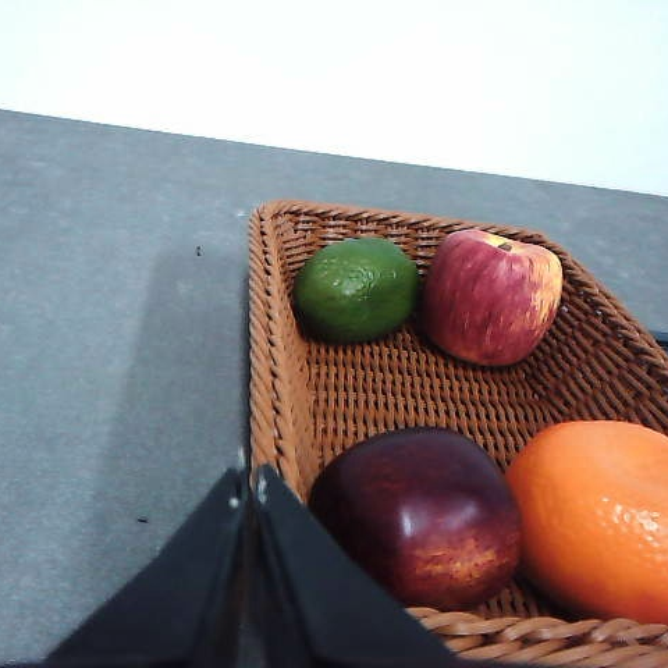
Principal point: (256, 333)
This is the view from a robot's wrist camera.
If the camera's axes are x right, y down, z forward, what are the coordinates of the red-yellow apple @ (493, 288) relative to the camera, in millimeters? 123, -23, 328
